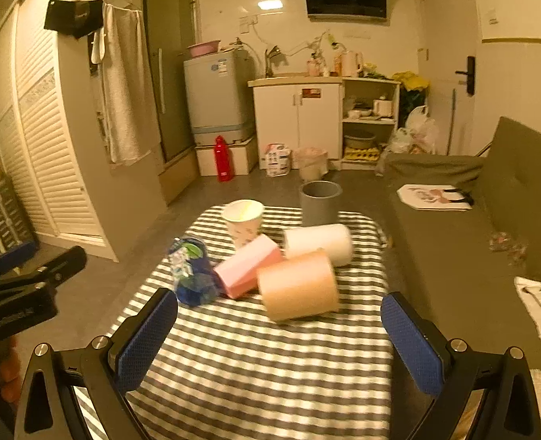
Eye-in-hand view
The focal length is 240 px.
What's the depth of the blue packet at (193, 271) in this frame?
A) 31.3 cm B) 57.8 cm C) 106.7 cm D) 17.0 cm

A

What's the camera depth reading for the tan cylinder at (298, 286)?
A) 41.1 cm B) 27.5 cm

B

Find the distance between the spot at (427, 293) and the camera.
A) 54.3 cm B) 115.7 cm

A

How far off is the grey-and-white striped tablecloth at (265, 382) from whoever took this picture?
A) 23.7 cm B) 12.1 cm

A

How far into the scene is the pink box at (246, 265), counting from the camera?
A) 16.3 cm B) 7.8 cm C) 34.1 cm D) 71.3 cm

C

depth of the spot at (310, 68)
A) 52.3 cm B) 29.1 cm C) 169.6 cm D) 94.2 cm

C

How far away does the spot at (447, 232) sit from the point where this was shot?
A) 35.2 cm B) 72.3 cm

B

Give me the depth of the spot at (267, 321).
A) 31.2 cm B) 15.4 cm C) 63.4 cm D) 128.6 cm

A

